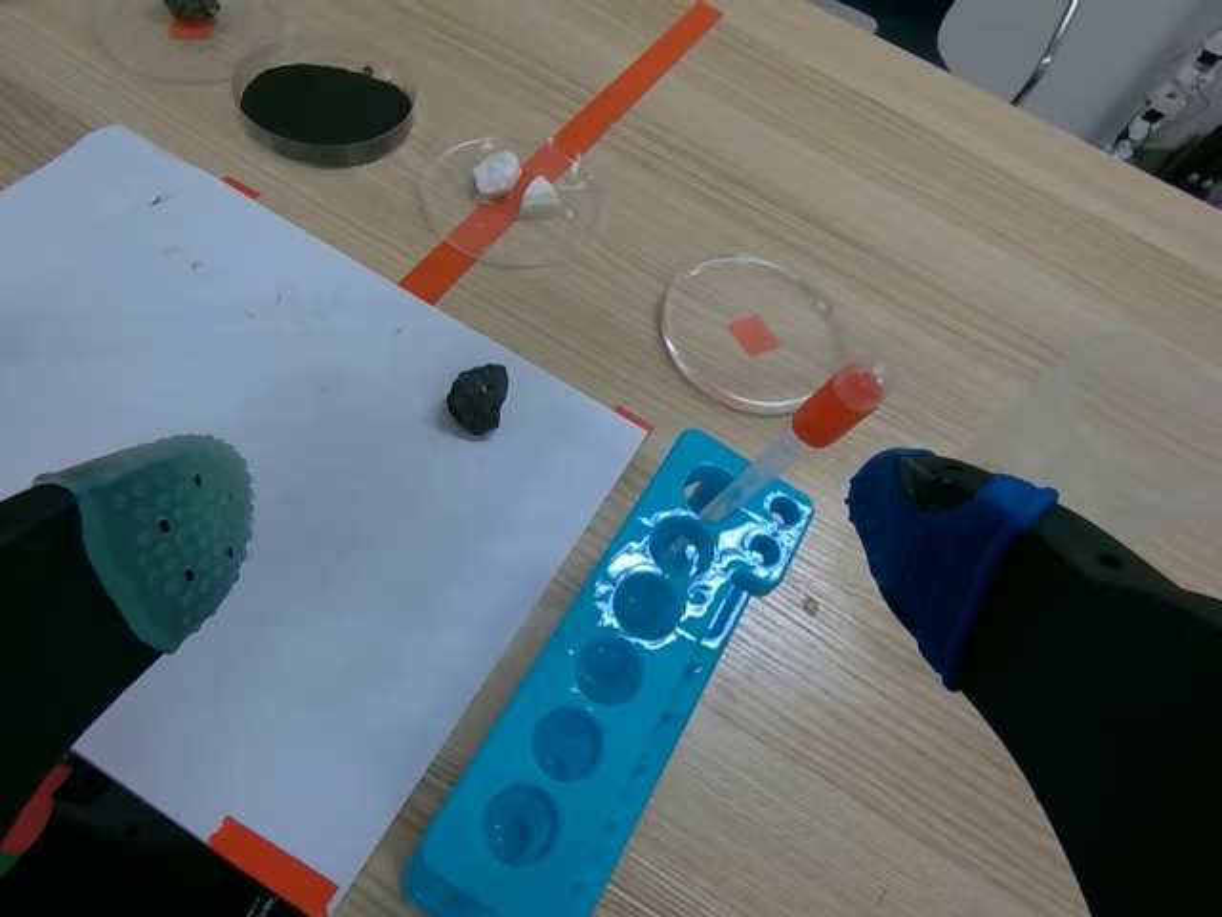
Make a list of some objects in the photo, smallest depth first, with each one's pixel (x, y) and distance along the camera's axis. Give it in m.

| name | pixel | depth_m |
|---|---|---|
| test tube | [863, 383] | 0.187 |
| blue test tube rack | [539, 824] | 0.239 |
| white paper sheet | [421, 484] | 0.302 |
| black rock | [476, 398] | 0.306 |
| white rock | [497, 174] | 0.373 |
| clear glass petri dish | [747, 331] | 0.373 |
| white rock | [541, 199] | 0.374 |
| clear glass petri dish | [447, 191] | 0.378 |
| dish of black powder | [310, 104] | 0.384 |
| clear glass petri dish | [142, 37] | 0.387 |
| clear plastic beaker | [1127, 428] | 0.393 |
| clear glass petri dish | [344, 52] | 0.412 |

